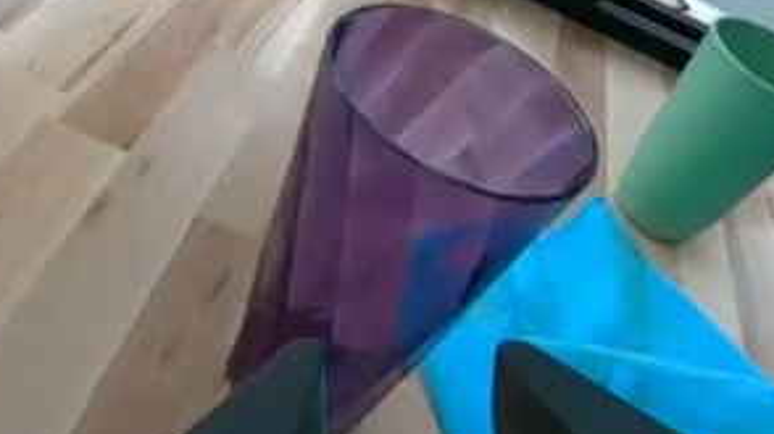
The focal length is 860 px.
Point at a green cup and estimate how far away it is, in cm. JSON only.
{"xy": [756, 98], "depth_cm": 44.9}
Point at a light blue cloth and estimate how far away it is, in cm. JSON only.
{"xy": [583, 298], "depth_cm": 44.9}
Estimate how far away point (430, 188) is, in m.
0.234
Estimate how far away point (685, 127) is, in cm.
49.3
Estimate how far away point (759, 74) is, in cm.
50.7
